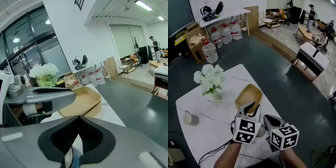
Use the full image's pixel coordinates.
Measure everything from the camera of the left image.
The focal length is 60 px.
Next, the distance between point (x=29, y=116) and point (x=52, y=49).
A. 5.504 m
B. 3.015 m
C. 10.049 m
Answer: B
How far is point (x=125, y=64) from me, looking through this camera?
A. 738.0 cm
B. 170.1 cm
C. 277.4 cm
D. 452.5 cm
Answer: C
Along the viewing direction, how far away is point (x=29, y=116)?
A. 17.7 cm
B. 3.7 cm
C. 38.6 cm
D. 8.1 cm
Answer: D
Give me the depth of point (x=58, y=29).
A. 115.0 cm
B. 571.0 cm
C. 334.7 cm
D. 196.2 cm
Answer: D
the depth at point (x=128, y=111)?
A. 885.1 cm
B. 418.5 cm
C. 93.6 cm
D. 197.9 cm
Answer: C
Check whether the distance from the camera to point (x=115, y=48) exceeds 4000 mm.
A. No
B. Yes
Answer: A
